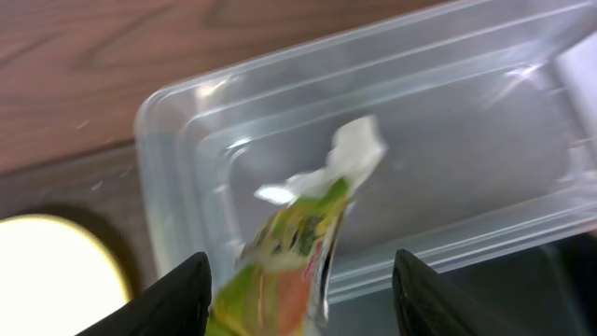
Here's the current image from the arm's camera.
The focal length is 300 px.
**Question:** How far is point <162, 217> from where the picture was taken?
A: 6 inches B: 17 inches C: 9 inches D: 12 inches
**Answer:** A

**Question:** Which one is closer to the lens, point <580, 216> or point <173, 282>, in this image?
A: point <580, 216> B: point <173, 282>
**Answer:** B

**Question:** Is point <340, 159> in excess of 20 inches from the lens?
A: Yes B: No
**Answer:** B

